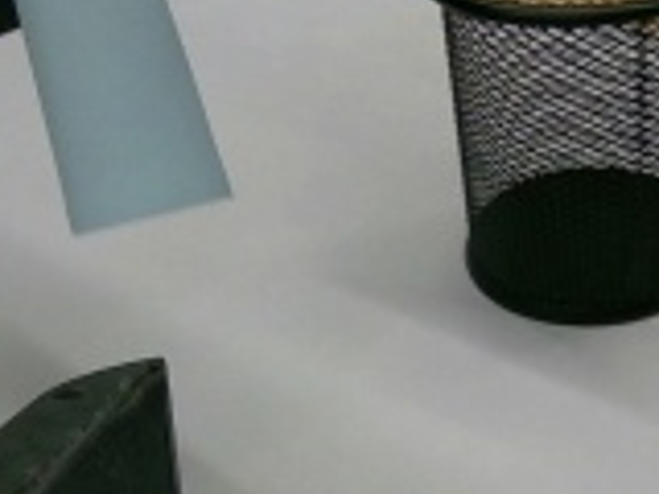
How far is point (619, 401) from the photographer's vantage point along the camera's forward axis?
23.4 centimetres

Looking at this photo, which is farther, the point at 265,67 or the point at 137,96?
the point at 265,67

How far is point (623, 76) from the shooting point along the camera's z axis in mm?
217

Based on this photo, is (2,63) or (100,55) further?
(2,63)

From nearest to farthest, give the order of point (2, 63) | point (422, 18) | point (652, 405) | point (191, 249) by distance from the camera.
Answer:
1. point (652, 405)
2. point (191, 249)
3. point (422, 18)
4. point (2, 63)

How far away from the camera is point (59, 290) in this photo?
332 millimetres

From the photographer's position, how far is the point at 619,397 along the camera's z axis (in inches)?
9.23

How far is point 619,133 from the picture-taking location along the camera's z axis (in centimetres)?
22.7

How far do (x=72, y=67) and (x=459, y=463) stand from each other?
0.129 m

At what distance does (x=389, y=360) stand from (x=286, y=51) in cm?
25.6

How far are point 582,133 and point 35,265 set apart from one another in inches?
8.36

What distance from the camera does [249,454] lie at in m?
0.245

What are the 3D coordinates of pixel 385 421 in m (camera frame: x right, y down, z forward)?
(0.016, 0.049, 0.246)

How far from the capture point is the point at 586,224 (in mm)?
245

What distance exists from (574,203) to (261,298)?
0.372ft

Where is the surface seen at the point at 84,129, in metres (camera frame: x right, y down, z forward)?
(-0.043, -0.020, 0.173)

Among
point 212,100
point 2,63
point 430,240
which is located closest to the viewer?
point 430,240

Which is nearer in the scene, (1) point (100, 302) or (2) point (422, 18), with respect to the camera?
(1) point (100, 302)

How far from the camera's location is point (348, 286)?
303 mm

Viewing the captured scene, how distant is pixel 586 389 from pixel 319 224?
0.131 m

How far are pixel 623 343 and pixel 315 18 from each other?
315 millimetres

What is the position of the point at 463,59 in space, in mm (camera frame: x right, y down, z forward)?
(36, -49, 241)

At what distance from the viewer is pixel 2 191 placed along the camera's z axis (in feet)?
1.318
